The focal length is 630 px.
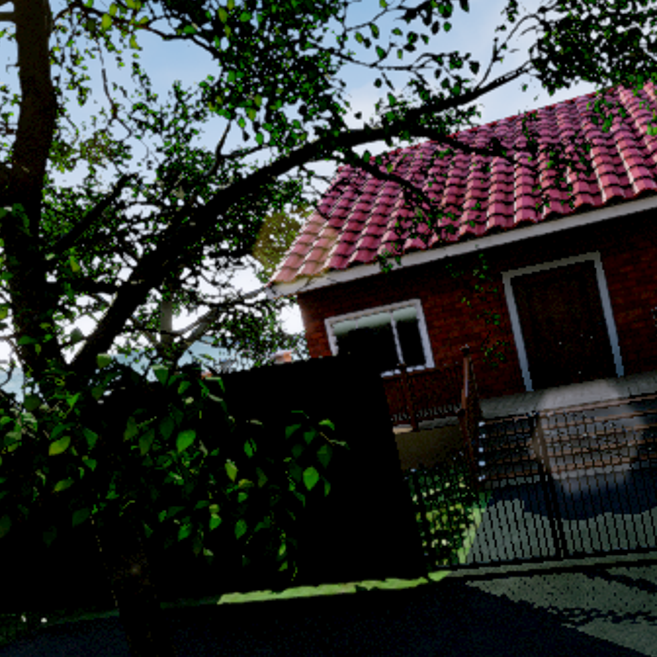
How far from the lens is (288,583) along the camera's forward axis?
691 centimetres

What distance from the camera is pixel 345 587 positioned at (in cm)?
674

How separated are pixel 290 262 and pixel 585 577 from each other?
8594mm

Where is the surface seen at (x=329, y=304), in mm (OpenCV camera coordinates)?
(119, -491, 12544)

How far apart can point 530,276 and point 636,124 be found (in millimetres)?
4156

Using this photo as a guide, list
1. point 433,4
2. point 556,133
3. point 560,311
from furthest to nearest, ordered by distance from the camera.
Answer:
point 556,133, point 560,311, point 433,4

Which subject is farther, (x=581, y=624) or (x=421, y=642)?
(x=421, y=642)

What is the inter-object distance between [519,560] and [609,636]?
151cm

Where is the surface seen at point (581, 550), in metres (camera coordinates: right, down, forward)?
(2.57, 2.23, 5.98)

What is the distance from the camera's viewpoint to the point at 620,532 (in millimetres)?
6087

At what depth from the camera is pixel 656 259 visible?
32.8 ft

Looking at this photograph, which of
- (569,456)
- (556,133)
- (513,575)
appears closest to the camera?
(513,575)

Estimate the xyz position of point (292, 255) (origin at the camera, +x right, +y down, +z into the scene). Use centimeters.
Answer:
(-63, -150, 1297)

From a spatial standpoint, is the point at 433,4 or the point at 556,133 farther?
the point at 556,133

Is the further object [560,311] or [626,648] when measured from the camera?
[560,311]

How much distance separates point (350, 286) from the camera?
1233 centimetres

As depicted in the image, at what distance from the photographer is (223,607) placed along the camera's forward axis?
710cm

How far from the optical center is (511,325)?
1110 centimetres

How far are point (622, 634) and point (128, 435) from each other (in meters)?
4.45

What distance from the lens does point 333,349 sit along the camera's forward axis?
1256cm

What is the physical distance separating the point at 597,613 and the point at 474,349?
22.6 feet

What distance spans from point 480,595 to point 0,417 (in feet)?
15.9

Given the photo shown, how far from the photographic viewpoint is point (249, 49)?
10.3 feet
